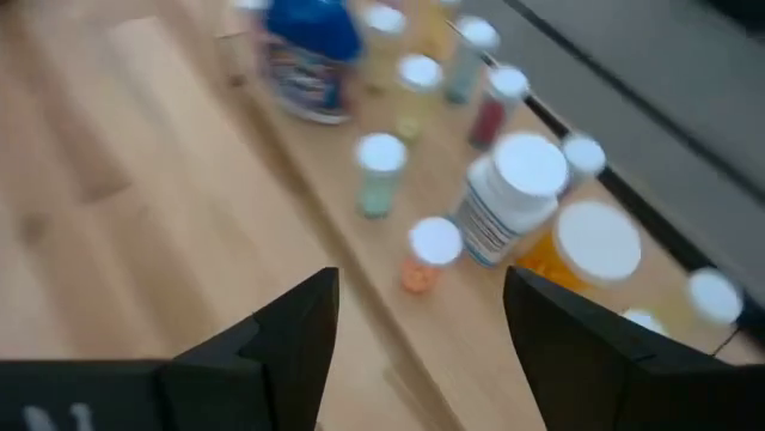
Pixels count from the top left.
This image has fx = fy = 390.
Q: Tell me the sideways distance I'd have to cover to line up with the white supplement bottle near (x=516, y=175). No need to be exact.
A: The lateral move that lines the hand up with the white supplement bottle near (x=516, y=175) is 5 centimetres to the right.
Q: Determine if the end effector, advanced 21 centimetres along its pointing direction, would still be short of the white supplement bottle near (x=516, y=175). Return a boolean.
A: False
